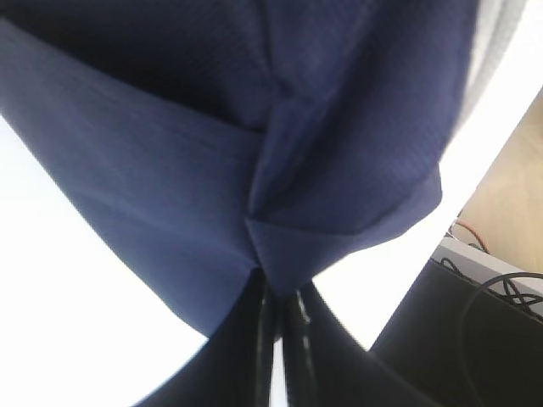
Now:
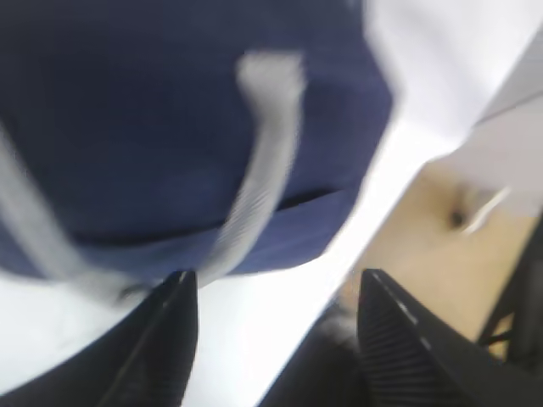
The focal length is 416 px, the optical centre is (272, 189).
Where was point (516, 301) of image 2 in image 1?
out of view
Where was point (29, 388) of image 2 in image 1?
on the gripper
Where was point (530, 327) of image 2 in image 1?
out of view
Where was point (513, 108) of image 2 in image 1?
out of view
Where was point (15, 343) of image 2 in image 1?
[99, 276]
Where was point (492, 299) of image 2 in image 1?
out of view
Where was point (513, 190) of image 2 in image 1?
out of view
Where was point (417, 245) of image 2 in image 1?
[515, 156]
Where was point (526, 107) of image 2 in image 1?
out of view
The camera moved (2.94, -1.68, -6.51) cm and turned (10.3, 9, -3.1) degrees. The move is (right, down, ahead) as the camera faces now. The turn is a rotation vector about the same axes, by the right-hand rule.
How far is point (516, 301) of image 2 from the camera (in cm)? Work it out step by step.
Same point in image 1: out of view, so can't triangulate
Depth ≈ 51.0 cm
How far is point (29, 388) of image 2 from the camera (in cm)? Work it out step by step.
Same point in image 1: it moves with the camera, so can't triangulate
Depth ≈ 6.5 cm
